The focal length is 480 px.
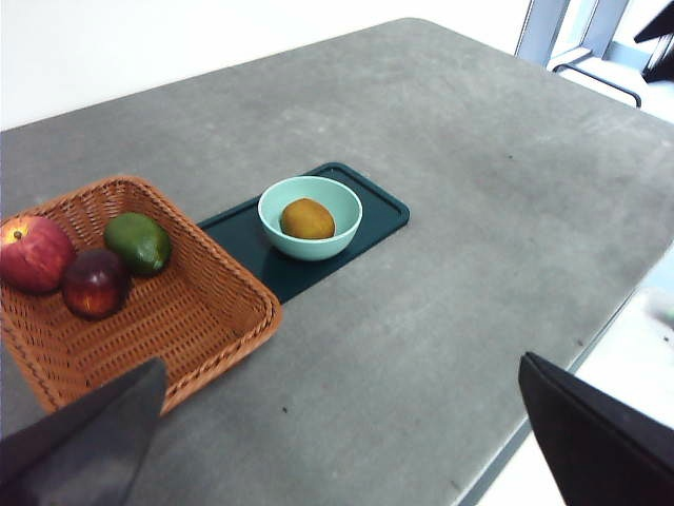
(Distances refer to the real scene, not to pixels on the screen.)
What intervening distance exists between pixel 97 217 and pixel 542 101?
805mm

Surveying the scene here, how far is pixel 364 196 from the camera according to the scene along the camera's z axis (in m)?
0.668

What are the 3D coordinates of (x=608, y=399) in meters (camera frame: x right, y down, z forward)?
(0.052, 0.029, 0.095)

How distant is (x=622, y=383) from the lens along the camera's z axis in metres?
0.484

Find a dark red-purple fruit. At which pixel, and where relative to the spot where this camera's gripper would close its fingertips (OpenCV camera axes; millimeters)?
[96,283], offset (-232, -2, 323)

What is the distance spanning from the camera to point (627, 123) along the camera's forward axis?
889 mm

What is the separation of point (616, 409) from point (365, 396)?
376 millimetres

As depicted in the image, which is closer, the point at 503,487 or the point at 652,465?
the point at 652,465

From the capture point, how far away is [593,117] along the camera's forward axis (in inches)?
35.28

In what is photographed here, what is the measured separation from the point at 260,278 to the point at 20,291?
0.233m

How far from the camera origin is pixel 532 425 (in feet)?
0.376

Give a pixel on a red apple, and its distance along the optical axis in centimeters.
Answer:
[34, 254], 45.1 centimeters

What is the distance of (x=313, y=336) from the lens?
49.4 cm

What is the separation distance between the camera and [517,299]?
555mm

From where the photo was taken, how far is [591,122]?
0.882 metres

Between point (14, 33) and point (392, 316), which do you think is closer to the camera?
point (392, 316)

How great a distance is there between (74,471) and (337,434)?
358 mm

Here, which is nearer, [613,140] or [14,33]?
[14,33]

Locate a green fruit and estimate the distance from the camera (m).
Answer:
(138, 240), 0.489 m

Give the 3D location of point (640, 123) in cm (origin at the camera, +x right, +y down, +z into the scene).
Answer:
(55.0, -24.1, 89.3)
